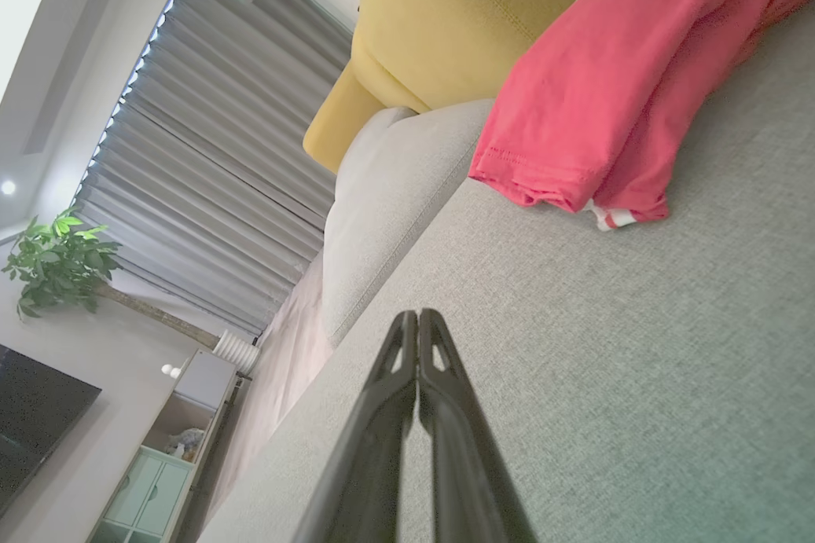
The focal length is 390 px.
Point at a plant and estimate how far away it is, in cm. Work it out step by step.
Pixel: (59, 264)
Endpoints: (32, 317), (83, 224)
Size in the image = √((83 − 32)² + (317 − 224)²) = 106 px
Real size ≈ 77.3 cm
Depth = focal length × real size / size in the image = 390 × 77.3 / 106 = 284.4 cm
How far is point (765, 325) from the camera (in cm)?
12.8
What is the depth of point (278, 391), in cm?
223.2
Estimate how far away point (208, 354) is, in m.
3.054
